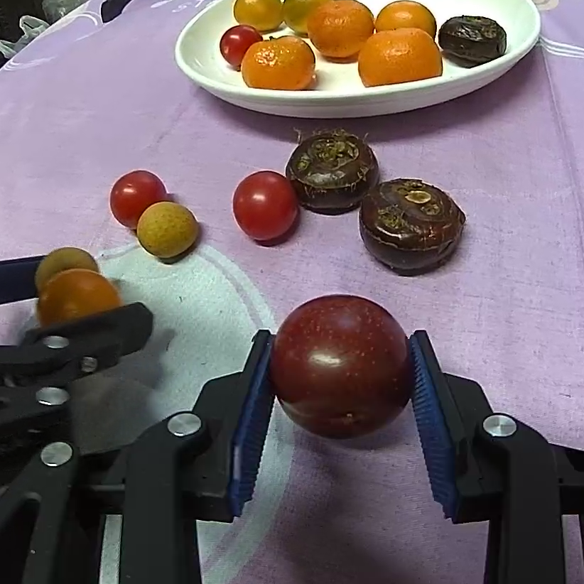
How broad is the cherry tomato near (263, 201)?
I'd say 2.7 cm.

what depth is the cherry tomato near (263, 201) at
Roughly 18.1 cm.

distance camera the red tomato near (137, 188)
Around 19.2 cm.

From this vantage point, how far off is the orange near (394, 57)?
It's about 20.7 cm away.

